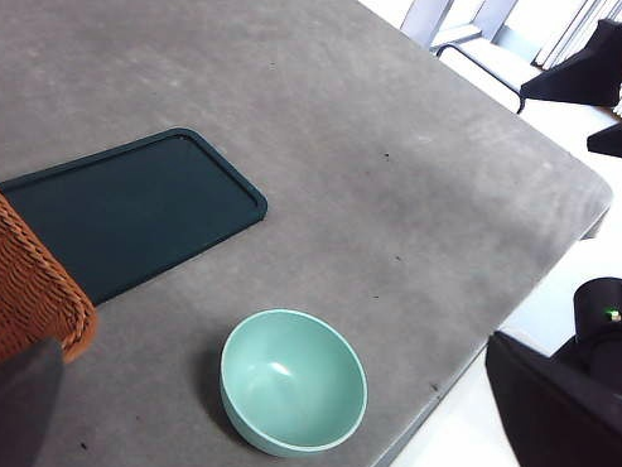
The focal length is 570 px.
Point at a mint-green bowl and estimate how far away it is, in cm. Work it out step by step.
Pixel: (294, 391)
Edges: (293, 311), (293, 456)
Size in pixels = 456 - 311 = 145 px
Physical size: about 11.8 cm
Depth = focal length * physical size / size in pixels = 570 * 11.8 / 145 = 46.4 cm
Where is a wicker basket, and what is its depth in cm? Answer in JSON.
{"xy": [24, 297], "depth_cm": 44.7}
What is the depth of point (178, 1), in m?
0.93
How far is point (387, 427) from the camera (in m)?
0.50
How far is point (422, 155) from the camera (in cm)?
82.7
